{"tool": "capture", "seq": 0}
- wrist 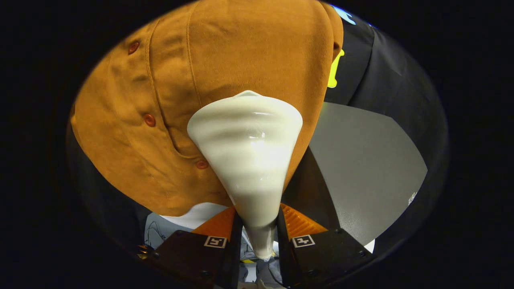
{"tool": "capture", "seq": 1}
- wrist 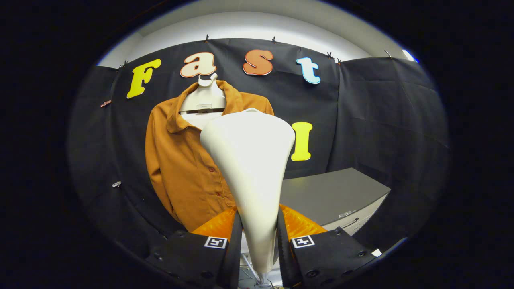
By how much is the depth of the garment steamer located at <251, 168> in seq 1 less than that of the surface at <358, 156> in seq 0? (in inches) 2.6
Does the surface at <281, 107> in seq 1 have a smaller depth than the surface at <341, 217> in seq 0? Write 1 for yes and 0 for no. 0
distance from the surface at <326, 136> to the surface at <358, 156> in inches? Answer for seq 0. 2.6
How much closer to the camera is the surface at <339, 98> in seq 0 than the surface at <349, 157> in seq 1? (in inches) 10.1
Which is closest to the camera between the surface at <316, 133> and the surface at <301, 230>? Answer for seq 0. surface at <301, 230>
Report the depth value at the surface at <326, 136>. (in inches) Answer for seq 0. 7.3
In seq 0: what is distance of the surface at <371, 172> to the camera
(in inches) 5.9
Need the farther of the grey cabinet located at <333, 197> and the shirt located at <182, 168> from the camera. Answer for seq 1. grey cabinet
